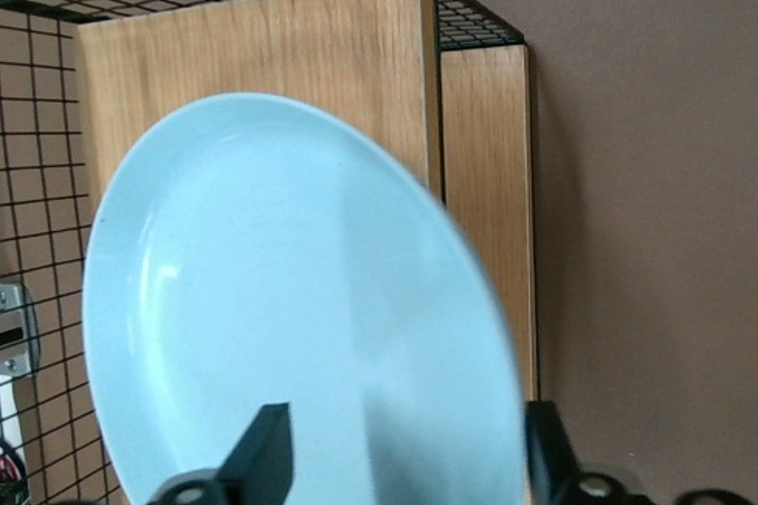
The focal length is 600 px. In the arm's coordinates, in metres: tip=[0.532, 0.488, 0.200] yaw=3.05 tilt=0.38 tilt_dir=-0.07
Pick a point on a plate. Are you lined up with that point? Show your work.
Plate: at (290, 301)
Where the gripper would land: (431, 401)
Error right in the image ≈ -0.053 m
Error up in the image ≈ 0.024 m
Image right, in the arm's axes = (cos(yaw), sin(yaw)) = (cos(3.05), sin(3.05)) = (-0.996, 0.091)
Image up, in the arm's axes = (-sin(yaw), cos(yaw)) = (-0.091, -0.996)
Move = error right · image right + error up · image up = -0.053 · (-0.996, 0.091) + 0.024 · (-0.091, -0.996) = (0.051, -0.029) m
Goal = tip + move = (0.532, 0.488) + (0.051, -0.029) = (0.583, 0.459) m
Distance to move = √(0.051² + (-0.029)²) = 0.059 m
Lined up (within 0.02 m)? 0.059 ≥ 0.02, so no
